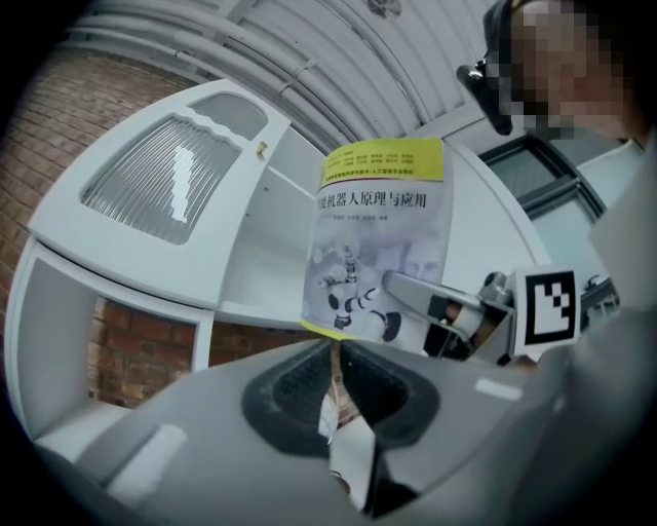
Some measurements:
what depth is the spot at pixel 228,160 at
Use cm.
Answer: ~23.2 cm
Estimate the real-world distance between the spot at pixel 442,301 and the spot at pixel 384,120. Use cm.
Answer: ~178.7 cm
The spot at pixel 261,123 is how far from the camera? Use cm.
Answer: ~33.0 cm
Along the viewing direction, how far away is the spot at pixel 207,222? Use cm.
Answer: ~17.8 cm
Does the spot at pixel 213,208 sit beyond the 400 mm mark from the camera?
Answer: No
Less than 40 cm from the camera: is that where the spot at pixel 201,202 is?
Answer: Yes
